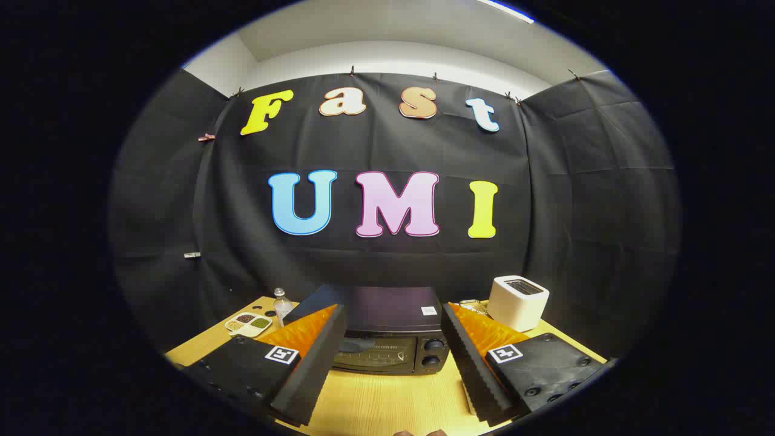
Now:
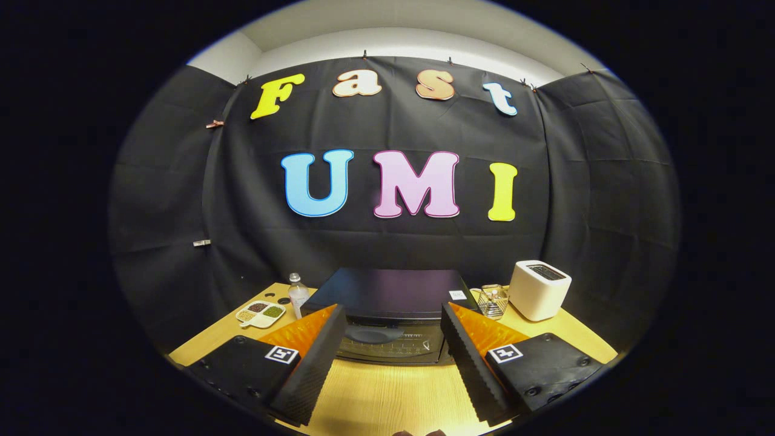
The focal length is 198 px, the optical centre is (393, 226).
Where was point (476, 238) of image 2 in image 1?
[456, 255]
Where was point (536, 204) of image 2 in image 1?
[517, 220]
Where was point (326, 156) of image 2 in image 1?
[310, 176]
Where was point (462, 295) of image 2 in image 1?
[434, 312]
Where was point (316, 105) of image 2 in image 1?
[303, 123]
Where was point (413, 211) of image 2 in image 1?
[393, 230]
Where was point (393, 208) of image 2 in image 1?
[375, 228]
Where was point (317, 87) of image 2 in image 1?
[305, 104]
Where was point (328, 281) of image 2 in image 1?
[310, 296]
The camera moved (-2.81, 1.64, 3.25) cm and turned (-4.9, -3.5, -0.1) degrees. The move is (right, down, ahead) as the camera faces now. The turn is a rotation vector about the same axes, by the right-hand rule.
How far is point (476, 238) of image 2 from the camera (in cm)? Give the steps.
Match in image 1: (456, 255)
Lens distortion: small
Corrected for the turn = (456, 255) rotated by (4.9, 3.5, 0.1) degrees = (469, 238)
Parallax in x = 469 - 476 = -7 px, too small to triangulate
Estimated depth ≈ 82.4 cm
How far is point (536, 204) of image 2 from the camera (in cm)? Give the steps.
Match in image 1: (517, 220)
Lens distortion: too large to triangulate
Estimated depth ≈ 83.3 cm
